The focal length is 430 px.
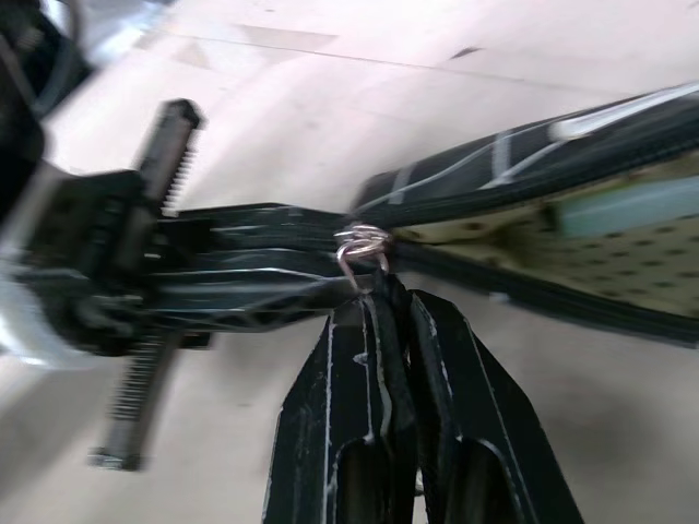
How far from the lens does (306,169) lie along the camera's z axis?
230 mm

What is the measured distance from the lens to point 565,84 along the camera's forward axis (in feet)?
0.617

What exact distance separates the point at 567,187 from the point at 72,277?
11.8 centimetres

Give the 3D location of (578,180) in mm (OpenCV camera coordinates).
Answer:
(47, -16, 86)

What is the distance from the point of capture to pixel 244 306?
0.364 ft

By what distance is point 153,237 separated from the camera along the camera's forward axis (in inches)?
4.86

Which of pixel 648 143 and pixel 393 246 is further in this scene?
pixel 393 246

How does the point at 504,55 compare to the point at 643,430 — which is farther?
the point at 504,55

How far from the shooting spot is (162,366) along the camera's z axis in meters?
0.128

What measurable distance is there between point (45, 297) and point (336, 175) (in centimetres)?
13.9

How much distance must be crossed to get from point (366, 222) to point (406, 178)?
2.2 cm

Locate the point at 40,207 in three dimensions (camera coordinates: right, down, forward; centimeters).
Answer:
(-8.7, -1.6, 12.1)

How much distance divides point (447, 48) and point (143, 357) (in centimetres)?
21.6

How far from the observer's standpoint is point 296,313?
0.113m

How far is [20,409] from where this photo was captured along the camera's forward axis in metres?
0.227

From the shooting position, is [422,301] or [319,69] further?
[319,69]

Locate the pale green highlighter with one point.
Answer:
(624, 201)

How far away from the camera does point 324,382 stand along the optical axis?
65mm
